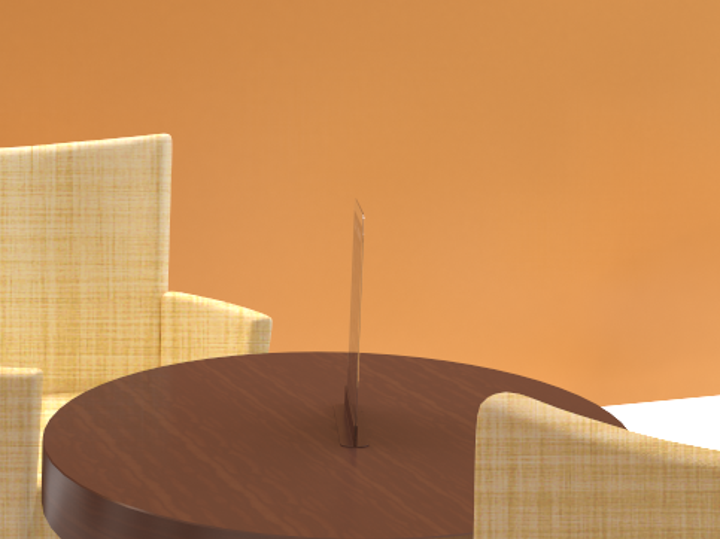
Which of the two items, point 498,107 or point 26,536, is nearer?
point 26,536

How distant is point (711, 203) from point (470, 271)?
0.88 m

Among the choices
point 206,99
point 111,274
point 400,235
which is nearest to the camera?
point 111,274

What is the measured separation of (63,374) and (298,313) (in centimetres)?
97

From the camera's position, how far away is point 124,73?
135 inches

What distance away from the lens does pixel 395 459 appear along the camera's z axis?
188 centimetres

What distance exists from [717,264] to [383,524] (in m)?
2.87

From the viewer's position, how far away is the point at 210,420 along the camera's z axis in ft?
6.64

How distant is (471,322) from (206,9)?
4.01 ft

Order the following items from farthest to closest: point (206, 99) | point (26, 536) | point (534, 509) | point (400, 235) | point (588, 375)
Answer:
1. point (588, 375)
2. point (400, 235)
3. point (206, 99)
4. point (26, 536)
5. point (534, 509)

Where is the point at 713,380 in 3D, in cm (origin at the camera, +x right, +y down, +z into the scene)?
(116, 36, 434)

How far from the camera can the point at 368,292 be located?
3.81m

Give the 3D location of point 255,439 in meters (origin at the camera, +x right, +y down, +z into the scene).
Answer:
(-0.15, 0.24, 1.94)

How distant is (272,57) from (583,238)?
115 centimetres

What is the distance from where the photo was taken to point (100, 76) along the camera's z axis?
340 cm

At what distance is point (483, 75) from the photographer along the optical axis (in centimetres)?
381

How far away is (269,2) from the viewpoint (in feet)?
11.6

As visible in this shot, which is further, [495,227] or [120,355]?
[495,227]

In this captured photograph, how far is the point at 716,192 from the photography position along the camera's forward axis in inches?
165

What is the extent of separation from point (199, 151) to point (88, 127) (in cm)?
30

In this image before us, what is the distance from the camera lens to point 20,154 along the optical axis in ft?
9.19

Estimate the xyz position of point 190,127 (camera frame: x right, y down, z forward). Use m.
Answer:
(-0.45, -0.38, 3.51)
